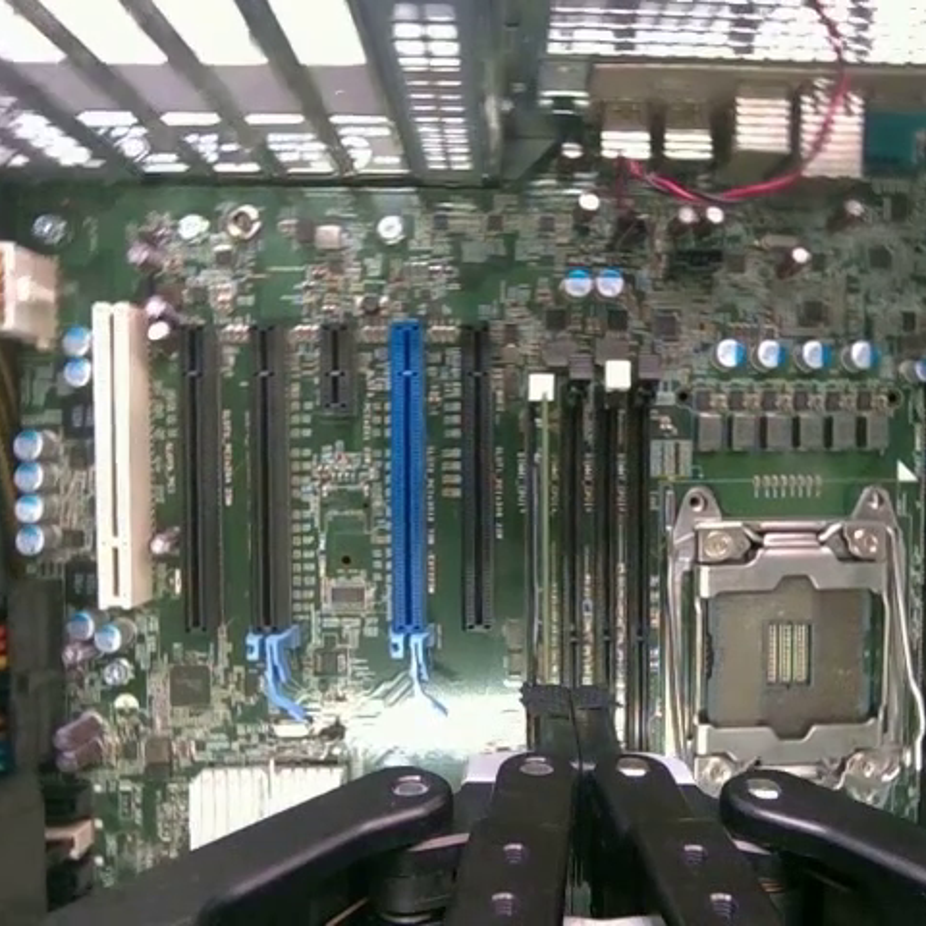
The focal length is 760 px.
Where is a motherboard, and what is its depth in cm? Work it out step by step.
Location: (386, 463)
Edges: (19, 535), (924, 511)
Size in the image = √((924 − 19)² + (535 − 511)²) = 905 px
True size ≈ 27.3 cm
Depth = focal length × true size ÷ size in the image = 760 × 27.3 ÷ 905 = 22.9 cm
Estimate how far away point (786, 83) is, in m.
0.203
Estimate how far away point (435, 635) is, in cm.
23.1
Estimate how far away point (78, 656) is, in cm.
21.6
